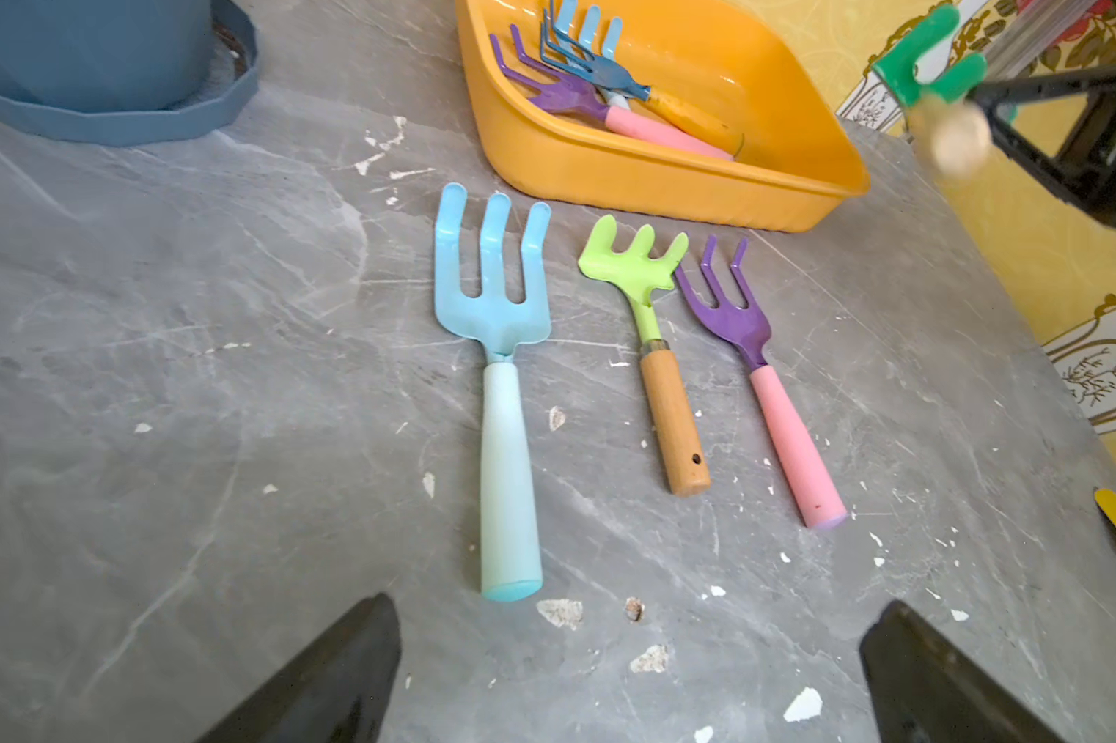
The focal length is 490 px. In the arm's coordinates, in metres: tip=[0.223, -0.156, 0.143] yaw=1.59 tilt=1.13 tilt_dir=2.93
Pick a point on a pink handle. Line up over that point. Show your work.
Pink handle: at (817, 497)
Going straight down, the gripper lands at: (471, 673)
Gap right in the picture ~ 0.188 m
Gap up in the picture ~ 0.087 m
Picture right, in the arm's axes = (cos(yaw), sin(yaw)) = (cos(1.59), sin(1.59)) = (-0.019, 1.000)
Picture up, in the arm's axes = (-sin(yaw), cos(yaw)) = (-1.000, -0.019)
Move = gap right * picture right + gap up * picture up = 0.188 * (-0.019, 1.000) + 0.087 * (-1.000, -0.019) = (-0.091, 0.186) m
New position = tip + move = (0.223, -0.156) + (-0.091, 0.186) = (0.132, 0.030) m
Distance to move = sqrt((-0.091)**2 + 0.186**2) = 0.207 m
Lined up to begin with (within 0.02 m)? 0.207 >= 0.02, so no
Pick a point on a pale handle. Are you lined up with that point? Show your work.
Pale handle: at (509, 494)
Going straight down, the gripper lands at: (471, 673)
Gap right in the picture ~ 0.001 m
Gap up in the picture ~ 0.062 m
Picture right, in the arm's axes = (cos(yaw), sin(yaw)) = (cos(1.59), sin(1.59)) = (-0.019, 1.000)
Picture up, in the arm's axes = (-sin(yaw), cos(yaw)) = (-1.000, -0.019)
Move = gap right * picture right + gap up * picture up = 0.001 * (-0.019, 1.000) + 0.062 * (-1.000, -0.019) = (-0.062, 0.000) m
New position = tip + move = (0.223, -0.156) + (-0.062, 0.000) = (0.161, -0.156) m
Distance to move = sqrt((-0.062)**2 + 0.000**2) = 0.062 m
Lined up (within 0.02 m)? 0.062 >= 0.02, so no
